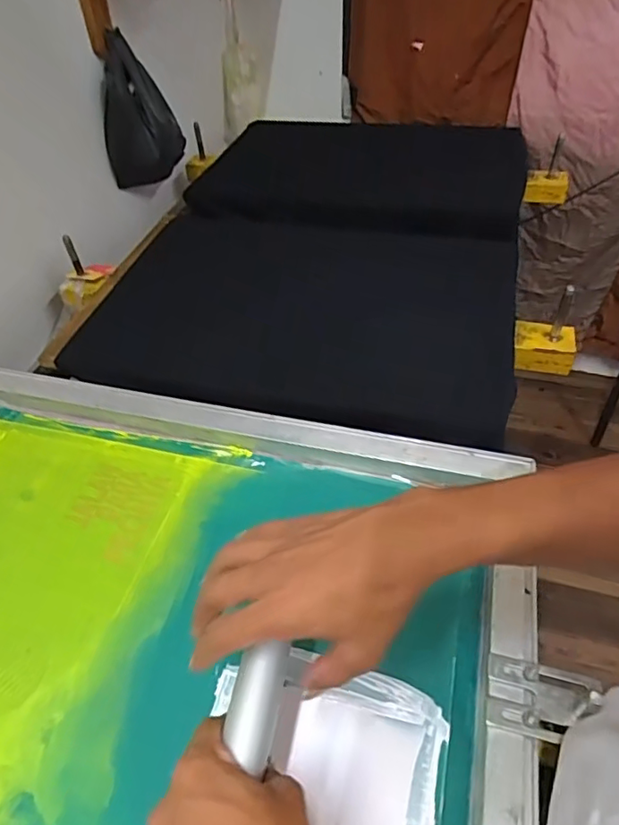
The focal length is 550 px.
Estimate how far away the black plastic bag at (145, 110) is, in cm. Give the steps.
Opposite edges: (116, 27), (155, 184)
Real size ≈ 30.1 cm
Size in the image = sqrt((155 - 116)^2 + (184 - 27)^2) = 162 px
Depth = focal length * real size / size in the image = 550 * 30.1 / 162 = 102.2 cm
